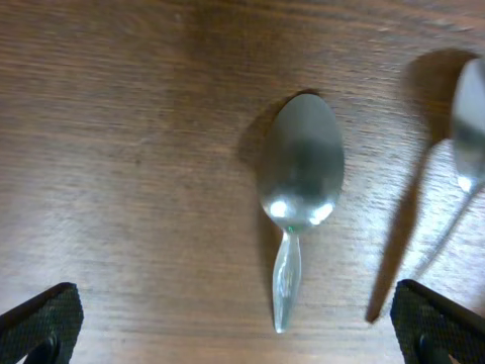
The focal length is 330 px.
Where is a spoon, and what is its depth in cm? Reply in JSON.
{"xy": [302, 158], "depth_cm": 10.2}
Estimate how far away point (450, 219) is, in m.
0.134
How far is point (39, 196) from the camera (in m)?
0.126
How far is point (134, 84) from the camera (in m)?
0.102
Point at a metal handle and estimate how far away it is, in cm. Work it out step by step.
Pixel: (286, 274)
Edge pixels: (273, 282), (299, 282)
Apparent size = 299 − 273 = 26 px
Real size ≈ 1.2 cm
Distance from the camera = focal length × real size ÷ apparent size = 330 × 1.2 ÷ 26 = 15.2 cm
